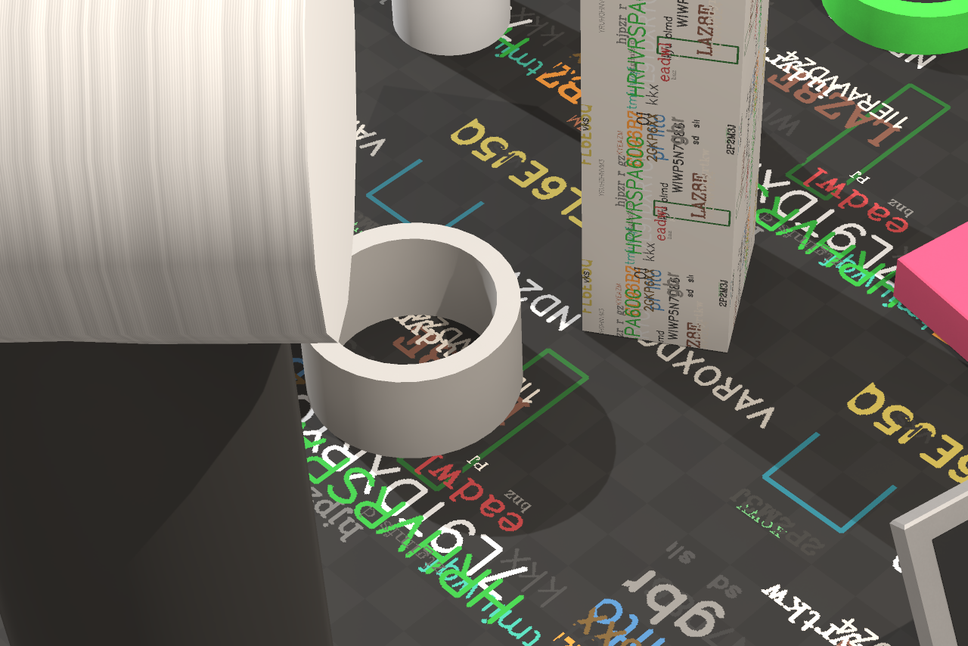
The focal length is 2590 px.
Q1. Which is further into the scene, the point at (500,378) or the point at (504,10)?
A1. The point at (504,10) is farther.

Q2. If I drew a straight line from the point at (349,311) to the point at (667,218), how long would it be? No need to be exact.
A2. 15 cm or so.

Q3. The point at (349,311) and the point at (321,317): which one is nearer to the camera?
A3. The point at (321,317), I think.

